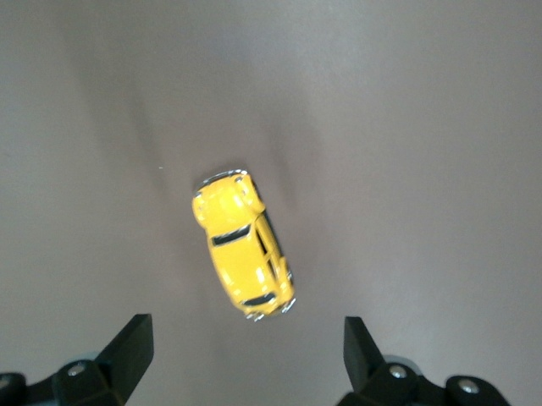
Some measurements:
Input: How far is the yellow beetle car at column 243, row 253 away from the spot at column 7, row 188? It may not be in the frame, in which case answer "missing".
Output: 20.4 centimeters.
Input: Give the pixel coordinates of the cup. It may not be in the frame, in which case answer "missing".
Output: missing
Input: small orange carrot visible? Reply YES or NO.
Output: NO.
